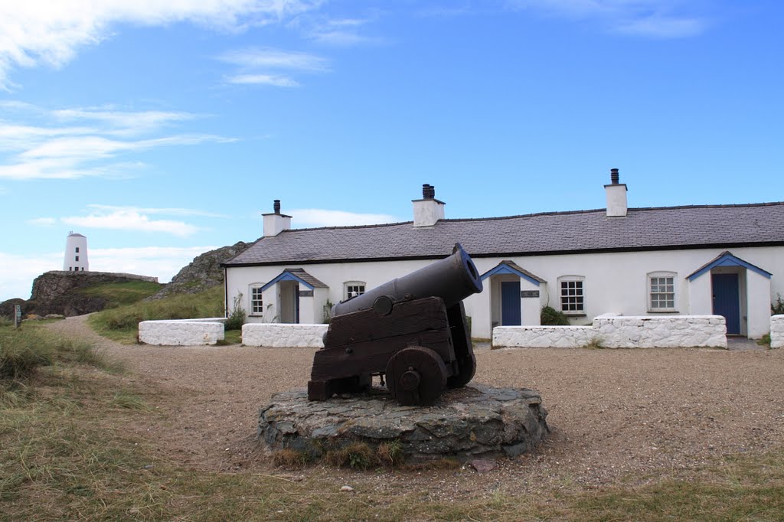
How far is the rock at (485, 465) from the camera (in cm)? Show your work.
Opposite edges: (470, 465), (496, 465)
Real size ≈ 22.3 cm
Apparent size = 496 - 470 = 26 px
Focal length ≈ 650 px
Distance = focal length · real size / apparent size = 650 · 22.3 / 26 = 557.5 cm
